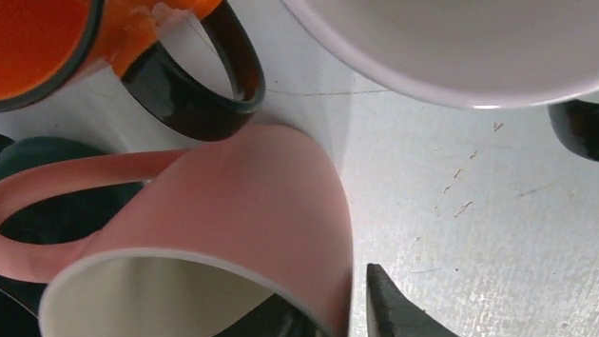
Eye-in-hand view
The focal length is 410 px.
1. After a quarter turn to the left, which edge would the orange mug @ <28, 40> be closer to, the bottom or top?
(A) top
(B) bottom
B
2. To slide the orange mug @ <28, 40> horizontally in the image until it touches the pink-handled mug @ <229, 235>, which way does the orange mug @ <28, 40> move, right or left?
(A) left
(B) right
B
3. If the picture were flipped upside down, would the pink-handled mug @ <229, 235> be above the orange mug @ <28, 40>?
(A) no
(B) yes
B
